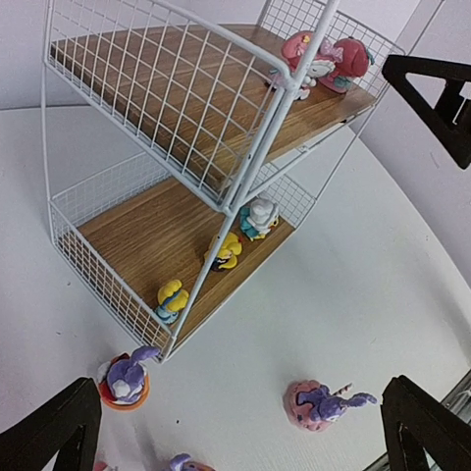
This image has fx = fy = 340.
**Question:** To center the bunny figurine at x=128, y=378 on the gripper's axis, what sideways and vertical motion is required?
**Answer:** Left by 3.6 in / down by 4.7 in

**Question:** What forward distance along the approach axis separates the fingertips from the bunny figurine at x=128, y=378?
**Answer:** Around 4.0 in

